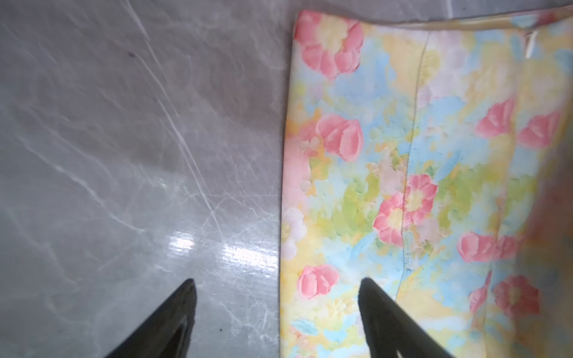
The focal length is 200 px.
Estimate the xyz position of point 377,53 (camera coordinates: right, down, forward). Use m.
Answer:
(0.068, -0.080, 0.140)

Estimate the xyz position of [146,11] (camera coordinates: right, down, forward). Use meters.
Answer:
(-0.076, -0.087, 0.113)

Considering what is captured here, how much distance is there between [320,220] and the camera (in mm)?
162

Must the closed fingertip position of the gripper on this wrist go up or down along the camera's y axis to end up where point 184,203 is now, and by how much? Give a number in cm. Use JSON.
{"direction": "up", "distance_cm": 3.2}

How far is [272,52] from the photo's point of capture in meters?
0.129

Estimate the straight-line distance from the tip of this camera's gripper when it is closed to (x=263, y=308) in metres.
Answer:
0.097

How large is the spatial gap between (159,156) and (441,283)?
0.910ft

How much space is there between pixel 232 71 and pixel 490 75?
0.658ft

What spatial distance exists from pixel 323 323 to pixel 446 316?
14.1 cm

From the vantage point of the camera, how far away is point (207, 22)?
119 millimetres

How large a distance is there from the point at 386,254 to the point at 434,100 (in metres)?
0.127

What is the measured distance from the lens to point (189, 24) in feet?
0.386

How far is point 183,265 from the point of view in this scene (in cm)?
15.1

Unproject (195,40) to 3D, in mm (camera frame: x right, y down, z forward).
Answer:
(-51, -76, 120)

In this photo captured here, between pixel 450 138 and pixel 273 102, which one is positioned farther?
pixel 450 138

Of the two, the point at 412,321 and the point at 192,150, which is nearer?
the point at 412,321

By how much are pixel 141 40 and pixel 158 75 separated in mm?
19

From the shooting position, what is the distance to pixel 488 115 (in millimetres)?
168

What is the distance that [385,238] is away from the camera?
17.8 centimetres

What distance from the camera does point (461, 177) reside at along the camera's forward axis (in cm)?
17.7

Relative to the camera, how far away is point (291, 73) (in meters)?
0.133

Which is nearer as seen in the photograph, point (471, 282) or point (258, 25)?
point (258, 25)

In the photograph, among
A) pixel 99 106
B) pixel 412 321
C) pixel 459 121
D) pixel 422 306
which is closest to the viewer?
pixel 412 321

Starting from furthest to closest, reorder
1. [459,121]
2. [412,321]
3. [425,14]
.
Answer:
[459,121] > [425,14] > [412,321]

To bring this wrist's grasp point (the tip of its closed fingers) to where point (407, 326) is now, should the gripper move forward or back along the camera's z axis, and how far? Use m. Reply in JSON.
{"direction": "back", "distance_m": 0.028}

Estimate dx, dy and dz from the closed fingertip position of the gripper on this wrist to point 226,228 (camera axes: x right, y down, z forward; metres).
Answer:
(-0.040, -0.014, 0.055)
